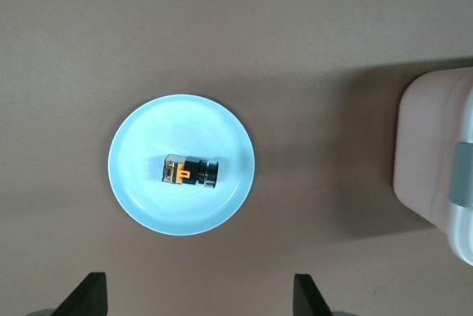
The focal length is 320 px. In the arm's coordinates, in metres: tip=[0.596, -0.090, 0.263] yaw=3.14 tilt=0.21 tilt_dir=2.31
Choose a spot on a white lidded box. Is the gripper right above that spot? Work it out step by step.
White lidded box: pixel (446, 184)
Going straight down, the gripper lands at: (183, 177)
Offset right in the picture: about 0.285 m
Offset up in the picture: about -0.003 m
Picture right, in the arm's axes = (cos(yaw), sin(yaw)) = (cos(3.14), sin(3.14)) = (-1.000, 0.002)
Picture up, in the arm's axes = (-sin(yaw), cos(yaw)) = (-0.002, -1.000)
Move = offset right * picture right + offset up * picture up = 0.285 * (-1.000, 0.002) + (-0.003) * (-0.002, -1.000) = (-0.285, 0.004) m
Goal = tip + move = (0.596, -0.090) + (-0.285, 0.004) = (0.311, -0.086) m
Distance to move = sqrt((-0.285)^2 + 0.004^2) = 0.285 m
Lined up (within 0.02 m)? 0.285 >= 0.02, so no
